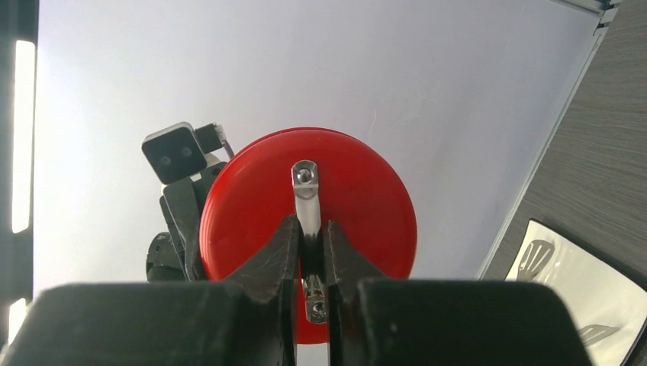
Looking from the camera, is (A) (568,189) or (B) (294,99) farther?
(B) (294,99)

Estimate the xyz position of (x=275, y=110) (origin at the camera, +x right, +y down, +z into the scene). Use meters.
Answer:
(-0.084, -0.146, 0.628)

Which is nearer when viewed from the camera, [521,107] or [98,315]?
[98,315]

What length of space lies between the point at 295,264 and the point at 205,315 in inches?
2.75

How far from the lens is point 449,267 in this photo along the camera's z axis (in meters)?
0.752

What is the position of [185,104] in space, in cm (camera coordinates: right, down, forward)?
(-25.4, -15.5, 62.0)

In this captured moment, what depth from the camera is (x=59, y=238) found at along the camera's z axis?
709mm

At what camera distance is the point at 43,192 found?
673 mm

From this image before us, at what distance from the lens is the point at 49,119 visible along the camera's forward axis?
624 mm

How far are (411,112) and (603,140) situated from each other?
29.6cm

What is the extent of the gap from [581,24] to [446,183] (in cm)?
36.3

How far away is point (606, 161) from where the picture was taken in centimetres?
46.0

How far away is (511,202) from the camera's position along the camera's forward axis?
677mm

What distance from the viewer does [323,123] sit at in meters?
0.639

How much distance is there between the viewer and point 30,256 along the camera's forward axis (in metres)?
0.667

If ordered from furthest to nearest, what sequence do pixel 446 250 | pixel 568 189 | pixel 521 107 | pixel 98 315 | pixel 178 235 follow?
pixel 446 250
pixel 521 107
pixel 568 189
pixel 178 235
pixel 98 315

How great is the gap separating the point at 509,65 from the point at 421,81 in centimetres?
16.6

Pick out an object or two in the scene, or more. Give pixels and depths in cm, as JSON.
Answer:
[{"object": "red lid", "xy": [366, 206], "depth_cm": 15.0}]
